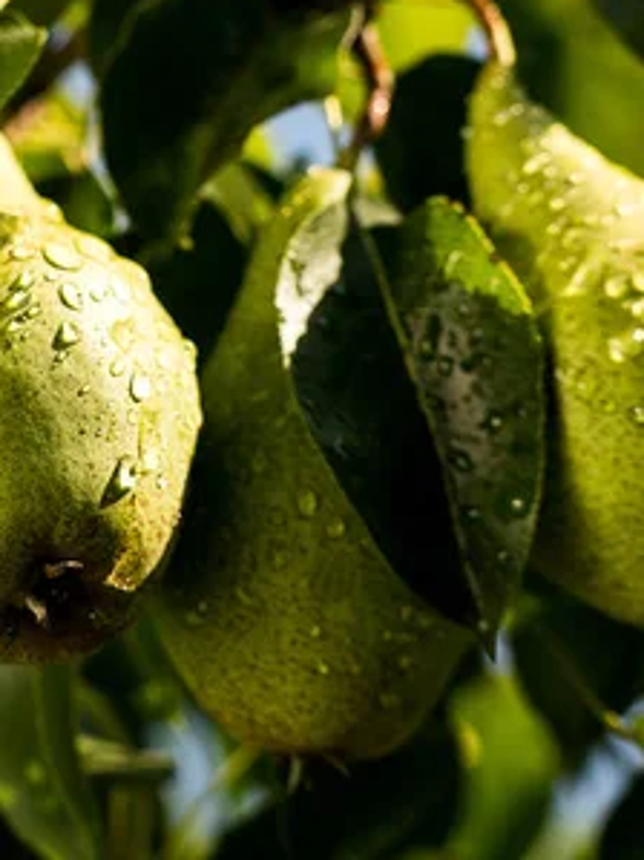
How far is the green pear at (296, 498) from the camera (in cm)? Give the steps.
Opposite edges: (269, 220), (403, 743)
Physical size ~ 9.3 cm
Apparent size = sqrt((403 - 269)**2 + (743 - 220)**2) = 540 px
Focal length ~ 4170 px
Distance from the camera = focal length * physical size / apparent size = 4170 * 9.3 / 540 = 71.8 cm
